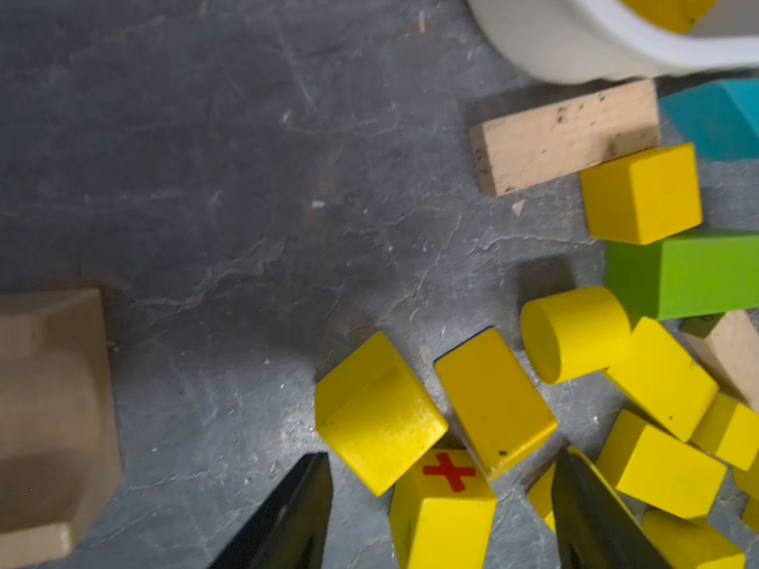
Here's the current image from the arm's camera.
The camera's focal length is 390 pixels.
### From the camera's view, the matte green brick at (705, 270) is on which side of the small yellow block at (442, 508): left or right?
Right

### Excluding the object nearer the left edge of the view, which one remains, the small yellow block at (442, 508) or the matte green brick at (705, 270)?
The matte green brick

